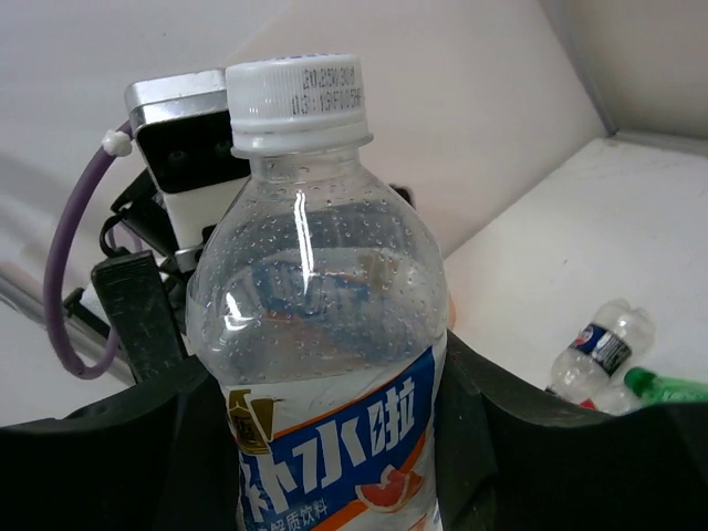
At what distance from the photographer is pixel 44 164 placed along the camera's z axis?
2.341ft

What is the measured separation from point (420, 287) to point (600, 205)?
75.2cm

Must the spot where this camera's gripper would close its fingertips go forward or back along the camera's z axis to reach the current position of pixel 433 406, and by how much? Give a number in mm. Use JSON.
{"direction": "back", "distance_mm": 43}

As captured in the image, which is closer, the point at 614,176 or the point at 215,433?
the point at 215,433

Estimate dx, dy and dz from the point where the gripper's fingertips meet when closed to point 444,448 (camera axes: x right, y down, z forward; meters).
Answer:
(0.026, 0.023, -0.046)

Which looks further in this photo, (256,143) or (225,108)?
(225,108)

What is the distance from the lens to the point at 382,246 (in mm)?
93

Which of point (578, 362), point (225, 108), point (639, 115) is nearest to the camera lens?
point (225, 108)

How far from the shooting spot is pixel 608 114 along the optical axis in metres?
0.87

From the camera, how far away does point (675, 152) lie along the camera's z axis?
2.305ft

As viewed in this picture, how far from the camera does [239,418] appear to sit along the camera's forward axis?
3.45 inches

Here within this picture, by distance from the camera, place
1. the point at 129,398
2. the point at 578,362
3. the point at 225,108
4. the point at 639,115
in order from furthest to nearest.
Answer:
the point at 639,115 → the point at 578,362 → the point at 225,108 → the point at 129,398

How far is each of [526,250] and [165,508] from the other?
769mm

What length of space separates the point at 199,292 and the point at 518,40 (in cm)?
88.2

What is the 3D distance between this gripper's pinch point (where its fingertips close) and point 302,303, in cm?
6.4

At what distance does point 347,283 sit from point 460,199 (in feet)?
2.74

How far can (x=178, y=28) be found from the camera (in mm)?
686

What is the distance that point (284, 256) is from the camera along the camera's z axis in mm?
89

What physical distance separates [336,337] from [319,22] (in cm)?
77.3

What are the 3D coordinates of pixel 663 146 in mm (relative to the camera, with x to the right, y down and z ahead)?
(520, -207, 732)

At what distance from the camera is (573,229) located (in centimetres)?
72.4

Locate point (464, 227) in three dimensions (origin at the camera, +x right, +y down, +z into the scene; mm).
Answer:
(223, -86, 904)

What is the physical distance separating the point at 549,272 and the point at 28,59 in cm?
86.7

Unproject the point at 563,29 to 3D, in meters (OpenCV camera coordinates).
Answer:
(0.385, -0.444, 0.802)

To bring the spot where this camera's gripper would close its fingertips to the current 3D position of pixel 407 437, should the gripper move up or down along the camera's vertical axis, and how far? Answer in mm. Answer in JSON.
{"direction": "down", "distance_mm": 18}

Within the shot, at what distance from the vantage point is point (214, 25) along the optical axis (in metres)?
0.69
